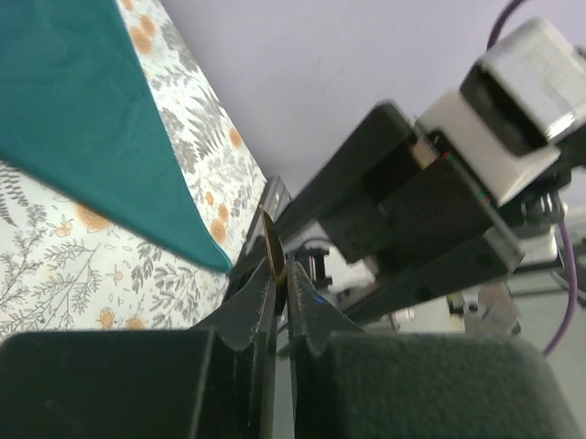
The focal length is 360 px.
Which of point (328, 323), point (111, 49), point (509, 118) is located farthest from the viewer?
point (111, 49)

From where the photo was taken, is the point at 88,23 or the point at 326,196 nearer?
the point at 326,196

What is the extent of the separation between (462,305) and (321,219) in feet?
3.013

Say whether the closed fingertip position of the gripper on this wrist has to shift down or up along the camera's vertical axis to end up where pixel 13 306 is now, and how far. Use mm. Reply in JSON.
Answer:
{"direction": "down", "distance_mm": 53}

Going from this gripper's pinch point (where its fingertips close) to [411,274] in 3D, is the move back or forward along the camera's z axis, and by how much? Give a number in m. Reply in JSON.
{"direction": "forward", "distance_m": 0.028}

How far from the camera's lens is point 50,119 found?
36.2cm

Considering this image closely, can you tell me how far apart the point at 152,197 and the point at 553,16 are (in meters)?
0.619

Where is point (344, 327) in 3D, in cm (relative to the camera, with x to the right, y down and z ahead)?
(1.3, 2.3, 7.9)

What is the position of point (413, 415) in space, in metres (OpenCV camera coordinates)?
(0.010, 0.016, 0.029)

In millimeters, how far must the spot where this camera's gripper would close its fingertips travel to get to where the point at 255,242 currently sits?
520

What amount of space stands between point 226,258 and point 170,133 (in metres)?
0.206

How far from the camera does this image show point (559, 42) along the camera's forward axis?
12.3cm

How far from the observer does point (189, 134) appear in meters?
0.574

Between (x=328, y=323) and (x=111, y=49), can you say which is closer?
(x=328, y=323)

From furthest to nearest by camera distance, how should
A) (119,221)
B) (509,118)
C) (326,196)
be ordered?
(119,221) → (326,196) → (509,118)

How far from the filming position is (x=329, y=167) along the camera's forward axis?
18.8cm

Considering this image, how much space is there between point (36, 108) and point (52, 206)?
0.325ft

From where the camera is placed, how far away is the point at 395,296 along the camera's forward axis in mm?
182

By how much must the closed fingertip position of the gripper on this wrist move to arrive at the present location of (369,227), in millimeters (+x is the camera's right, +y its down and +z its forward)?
(51, -15, 65)

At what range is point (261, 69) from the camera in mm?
669

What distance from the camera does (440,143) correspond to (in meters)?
0.177

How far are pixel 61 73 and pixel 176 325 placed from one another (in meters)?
0.320

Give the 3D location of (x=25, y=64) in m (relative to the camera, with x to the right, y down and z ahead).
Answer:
(-0.259, -0.157, 0.352)

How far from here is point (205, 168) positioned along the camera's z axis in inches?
23.25

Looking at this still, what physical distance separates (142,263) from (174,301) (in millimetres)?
68

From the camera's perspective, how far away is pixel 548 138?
5.23 inches

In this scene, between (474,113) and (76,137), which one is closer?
(474,113)
